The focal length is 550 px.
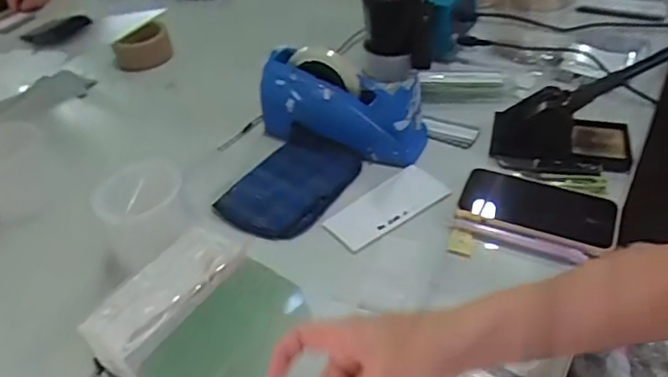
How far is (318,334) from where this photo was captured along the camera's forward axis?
0.397 metres

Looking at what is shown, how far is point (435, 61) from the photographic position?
2.845 feet

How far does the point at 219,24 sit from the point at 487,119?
2.008 feet

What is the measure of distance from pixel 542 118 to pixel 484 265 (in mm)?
200

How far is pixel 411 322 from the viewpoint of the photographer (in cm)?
38.3

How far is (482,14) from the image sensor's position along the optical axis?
947mm

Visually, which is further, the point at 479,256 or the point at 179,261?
the point at 479,256

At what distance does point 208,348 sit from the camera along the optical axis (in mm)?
487

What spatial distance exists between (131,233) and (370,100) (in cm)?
31.5

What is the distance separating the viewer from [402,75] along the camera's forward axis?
32.16 inches

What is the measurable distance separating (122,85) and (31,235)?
381mm

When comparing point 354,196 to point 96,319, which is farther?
point 354,196

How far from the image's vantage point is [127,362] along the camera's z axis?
1.448ft

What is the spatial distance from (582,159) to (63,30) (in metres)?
0.914

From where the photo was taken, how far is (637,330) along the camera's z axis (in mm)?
410

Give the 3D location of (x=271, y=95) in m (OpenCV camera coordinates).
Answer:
(-0.078, -0.118, 0.696)

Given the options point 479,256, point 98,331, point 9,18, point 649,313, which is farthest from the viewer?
point 9,18

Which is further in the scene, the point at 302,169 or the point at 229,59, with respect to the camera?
the point at 229,59

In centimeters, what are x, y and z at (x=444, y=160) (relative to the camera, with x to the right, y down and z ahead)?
(14.4, -3.6, 71.3)

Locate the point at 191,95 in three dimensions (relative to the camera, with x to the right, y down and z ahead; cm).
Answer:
(-23.9, -15.6, 91.9)

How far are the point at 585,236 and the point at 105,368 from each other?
0.529 meters

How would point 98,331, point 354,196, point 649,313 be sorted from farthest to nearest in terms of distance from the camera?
point 354,196
point 98,331
point 649,313

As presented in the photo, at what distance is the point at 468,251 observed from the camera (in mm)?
572
